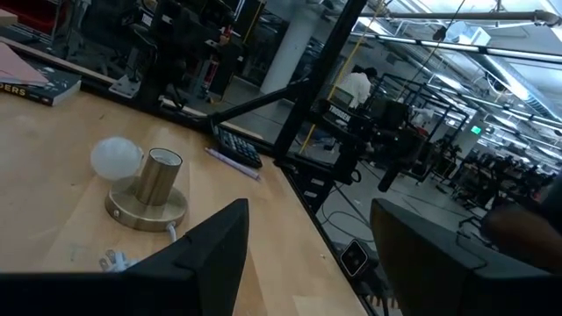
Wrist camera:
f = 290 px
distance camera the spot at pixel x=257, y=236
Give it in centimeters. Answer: 42.5 cm.
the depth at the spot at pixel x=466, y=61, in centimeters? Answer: Looks like 420.3 cm.
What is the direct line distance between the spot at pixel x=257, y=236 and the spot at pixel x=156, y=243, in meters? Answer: It's about 0.149 m.
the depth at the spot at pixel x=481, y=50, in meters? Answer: Close to 4.067 m.
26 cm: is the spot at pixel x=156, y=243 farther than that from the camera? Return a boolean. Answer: true
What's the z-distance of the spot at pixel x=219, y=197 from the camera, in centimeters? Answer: 47.8 cm or so.
